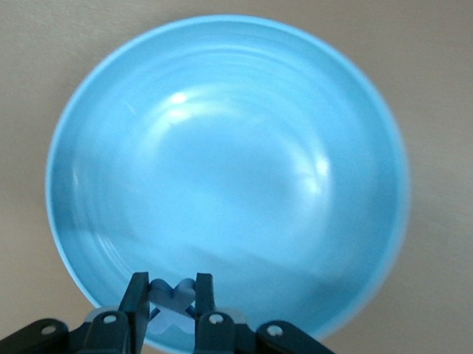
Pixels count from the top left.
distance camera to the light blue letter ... 15.1 cm
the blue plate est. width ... 19.8 cm
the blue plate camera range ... 21.1 cm
